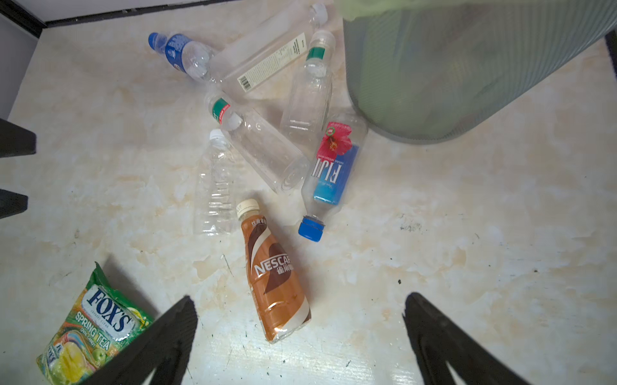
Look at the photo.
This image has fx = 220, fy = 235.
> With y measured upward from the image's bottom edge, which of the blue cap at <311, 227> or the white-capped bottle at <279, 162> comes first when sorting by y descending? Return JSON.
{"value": "the white-capped bottle"}
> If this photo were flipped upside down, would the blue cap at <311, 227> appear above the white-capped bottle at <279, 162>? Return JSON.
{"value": "yes"}
